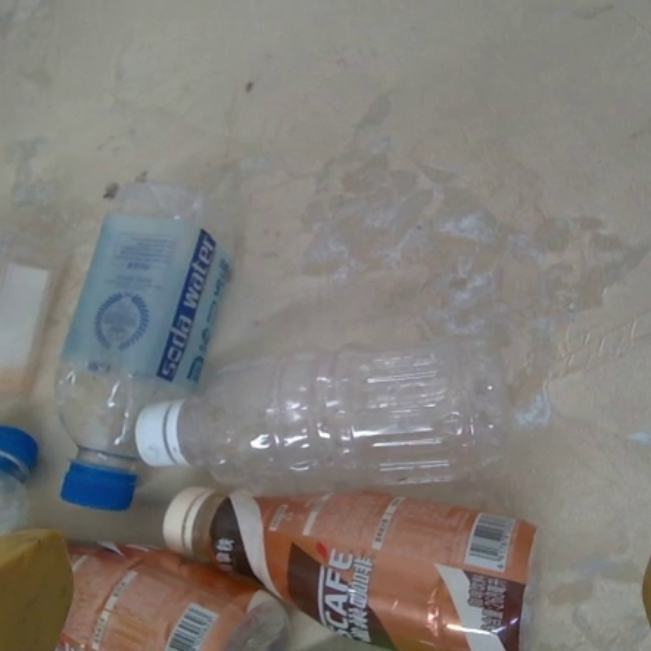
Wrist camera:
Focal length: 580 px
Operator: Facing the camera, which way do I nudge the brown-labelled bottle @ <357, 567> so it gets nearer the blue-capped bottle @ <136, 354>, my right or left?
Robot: Right
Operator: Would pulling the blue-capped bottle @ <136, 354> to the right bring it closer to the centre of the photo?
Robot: Yes
